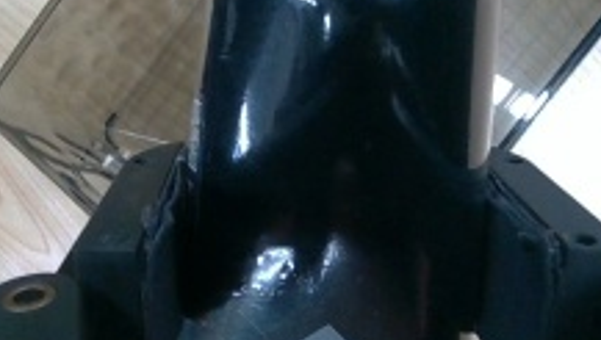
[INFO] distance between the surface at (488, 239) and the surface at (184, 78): 8.5 in
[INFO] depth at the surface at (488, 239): 3.4 in
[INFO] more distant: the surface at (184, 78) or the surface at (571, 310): the surface at (184, 78)
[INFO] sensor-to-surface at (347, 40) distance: 3.0 in
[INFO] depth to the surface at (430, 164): 3.1 in
